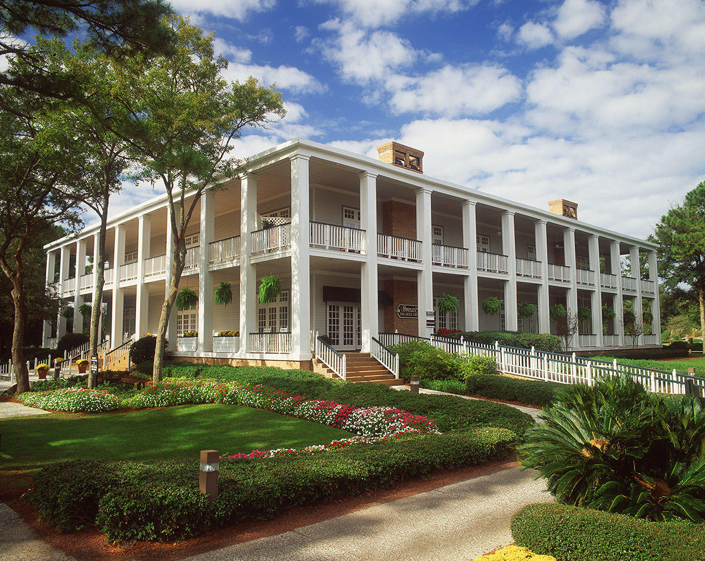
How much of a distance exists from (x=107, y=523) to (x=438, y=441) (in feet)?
15.2

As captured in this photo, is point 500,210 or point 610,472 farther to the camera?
point 500,210

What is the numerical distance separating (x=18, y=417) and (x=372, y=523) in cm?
1187

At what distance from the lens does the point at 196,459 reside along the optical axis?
264 inches

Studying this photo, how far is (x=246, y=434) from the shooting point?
32.7ft

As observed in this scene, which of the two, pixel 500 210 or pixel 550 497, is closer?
pixel 550 497

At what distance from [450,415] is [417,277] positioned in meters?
12.0

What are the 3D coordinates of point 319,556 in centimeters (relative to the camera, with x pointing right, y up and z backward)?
(-28, -237, -422)

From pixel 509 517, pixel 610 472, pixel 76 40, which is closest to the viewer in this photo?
pixel 610 472

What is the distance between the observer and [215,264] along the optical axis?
20078 mm

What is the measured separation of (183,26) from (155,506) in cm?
1505

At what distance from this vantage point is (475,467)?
7430 mm

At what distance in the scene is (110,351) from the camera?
23.9 m

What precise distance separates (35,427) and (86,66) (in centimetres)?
993

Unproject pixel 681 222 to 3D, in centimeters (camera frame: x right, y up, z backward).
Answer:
(2588, 453, -3869)

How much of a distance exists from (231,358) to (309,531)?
47.0ft

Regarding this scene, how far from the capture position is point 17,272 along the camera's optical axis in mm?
16641

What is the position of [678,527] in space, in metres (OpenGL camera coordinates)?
(2.43, -1.85, -3.68)

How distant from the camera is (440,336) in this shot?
65.2 feet

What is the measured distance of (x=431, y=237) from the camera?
2081cm

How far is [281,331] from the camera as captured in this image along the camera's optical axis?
20.2m

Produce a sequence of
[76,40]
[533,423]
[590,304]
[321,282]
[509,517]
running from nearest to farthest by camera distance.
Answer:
[509,517], [533,423], [76,40], [321,282], [590,304]

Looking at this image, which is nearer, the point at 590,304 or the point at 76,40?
the point at 76,40
